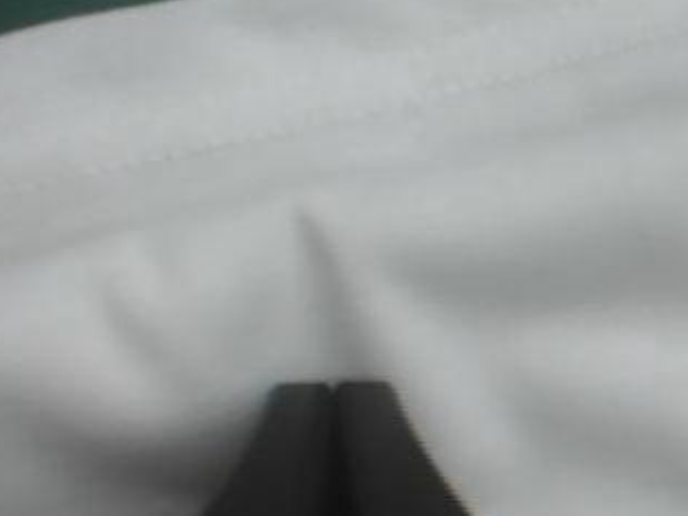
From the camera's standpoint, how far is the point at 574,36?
0.436 ft

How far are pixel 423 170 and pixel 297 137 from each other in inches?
0.59

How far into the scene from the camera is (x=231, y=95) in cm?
12.4

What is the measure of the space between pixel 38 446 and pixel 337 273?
3.6cm

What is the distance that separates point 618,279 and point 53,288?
6.4 centimetres

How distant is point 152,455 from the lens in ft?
0.382

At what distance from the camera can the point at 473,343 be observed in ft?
0.406

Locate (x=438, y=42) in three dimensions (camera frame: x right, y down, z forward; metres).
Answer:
(0.011, -0.026, 0.130)

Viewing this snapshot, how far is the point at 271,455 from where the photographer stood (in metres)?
0.099

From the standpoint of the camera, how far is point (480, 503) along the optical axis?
12.3cm

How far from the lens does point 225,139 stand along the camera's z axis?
12.3 centimetres

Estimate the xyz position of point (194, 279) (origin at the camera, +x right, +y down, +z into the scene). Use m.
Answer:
(-0.016, 0.002, 0.119)

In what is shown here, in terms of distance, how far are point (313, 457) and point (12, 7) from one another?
0.062 meters

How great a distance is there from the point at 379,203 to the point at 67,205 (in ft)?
0.114

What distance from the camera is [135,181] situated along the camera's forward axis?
0.397 ft

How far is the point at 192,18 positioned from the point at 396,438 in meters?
0.055

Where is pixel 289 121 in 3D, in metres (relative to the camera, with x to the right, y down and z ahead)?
(-0.006, -0.016, 0.125)

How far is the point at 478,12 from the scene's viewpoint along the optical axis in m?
0.132
